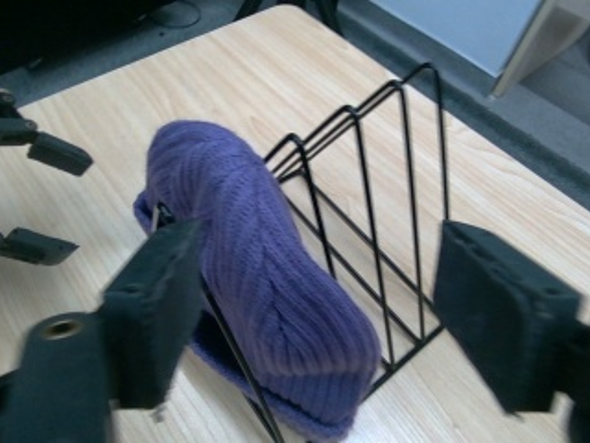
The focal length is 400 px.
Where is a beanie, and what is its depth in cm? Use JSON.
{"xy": [262, 268], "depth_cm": 15.1}
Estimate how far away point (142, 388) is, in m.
0.07
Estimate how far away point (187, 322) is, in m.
0.09
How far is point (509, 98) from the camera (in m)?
1.34
